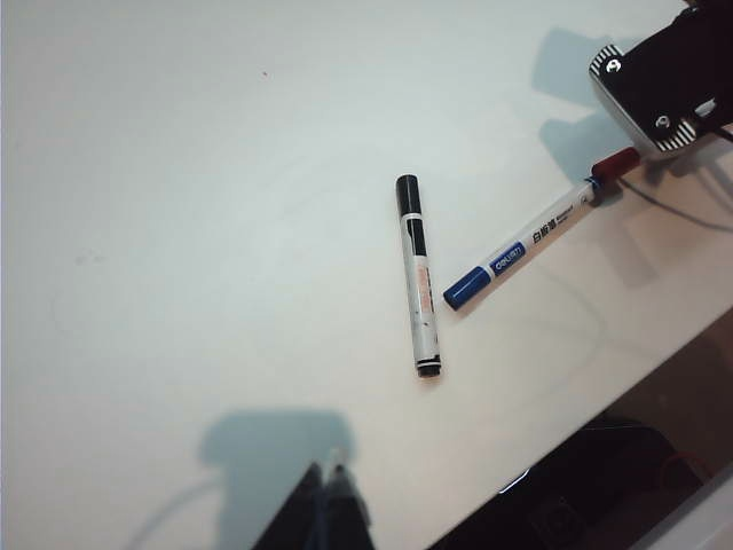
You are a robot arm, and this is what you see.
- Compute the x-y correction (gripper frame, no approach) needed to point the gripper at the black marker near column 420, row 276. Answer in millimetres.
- You'd move 37 millimetres right and 91 millimetres down.
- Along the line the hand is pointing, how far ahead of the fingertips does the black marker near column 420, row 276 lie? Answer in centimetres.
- Approx. 24.3 centimetres.
